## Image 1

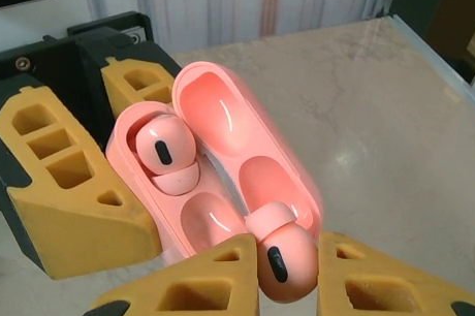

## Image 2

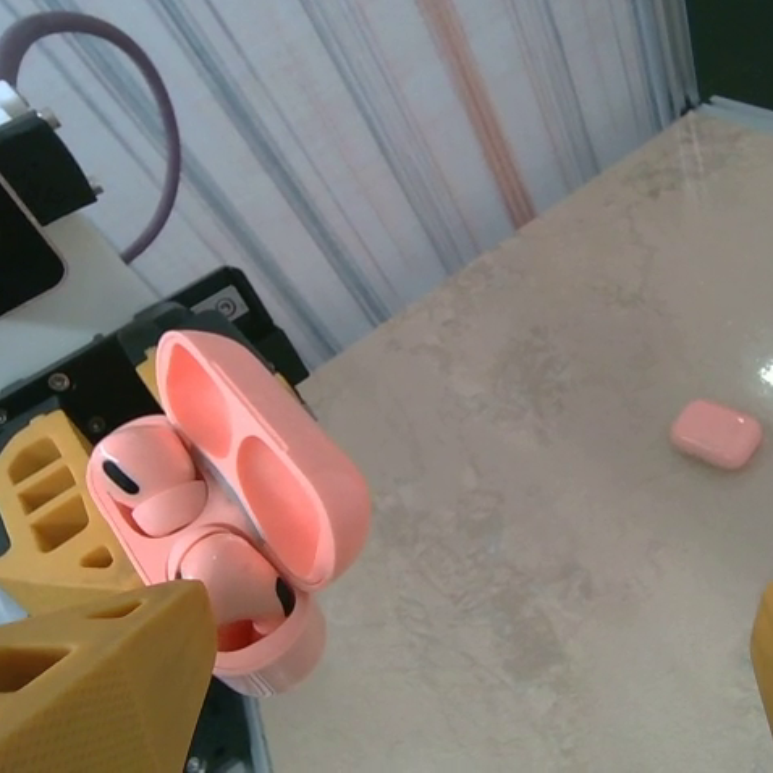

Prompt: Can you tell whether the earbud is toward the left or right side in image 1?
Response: Left

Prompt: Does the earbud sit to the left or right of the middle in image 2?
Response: Left

